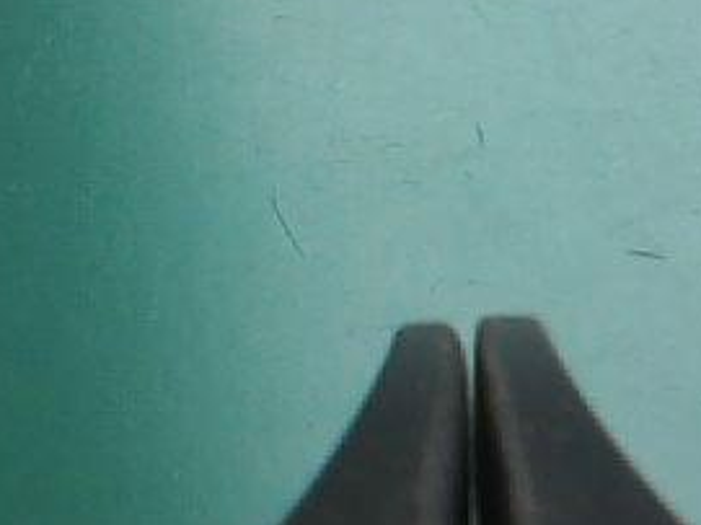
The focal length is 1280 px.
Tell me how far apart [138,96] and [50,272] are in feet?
0.169

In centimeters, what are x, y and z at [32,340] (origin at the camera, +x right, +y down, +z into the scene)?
(-6.9, 1.6, 29.4)

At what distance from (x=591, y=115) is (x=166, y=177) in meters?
0.108

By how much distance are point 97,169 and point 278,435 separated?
82 millimetres

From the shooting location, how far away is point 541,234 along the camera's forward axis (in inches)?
12.08

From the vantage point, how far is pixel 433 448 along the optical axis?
95mm

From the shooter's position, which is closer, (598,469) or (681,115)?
(598,469)

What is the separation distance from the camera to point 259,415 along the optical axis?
0.286 m

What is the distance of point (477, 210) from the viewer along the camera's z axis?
310 millimetres

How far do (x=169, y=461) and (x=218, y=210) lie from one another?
6.1cm

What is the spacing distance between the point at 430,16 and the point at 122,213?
97 millimetres

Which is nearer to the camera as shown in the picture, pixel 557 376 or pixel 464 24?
pixel 557 376

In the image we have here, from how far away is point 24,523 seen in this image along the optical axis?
27.6 cm

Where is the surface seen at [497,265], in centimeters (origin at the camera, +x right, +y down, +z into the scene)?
(3.5, 0.1, 30.3)

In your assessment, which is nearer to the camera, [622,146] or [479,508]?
[479,508]

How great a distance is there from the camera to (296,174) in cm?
31.5

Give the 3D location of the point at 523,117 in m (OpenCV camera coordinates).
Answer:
(0.044, -0.037, 0.323)

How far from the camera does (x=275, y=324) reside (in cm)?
29.6

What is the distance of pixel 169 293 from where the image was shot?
0.300 meters

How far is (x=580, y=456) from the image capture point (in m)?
0.092

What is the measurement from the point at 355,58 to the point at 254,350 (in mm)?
85
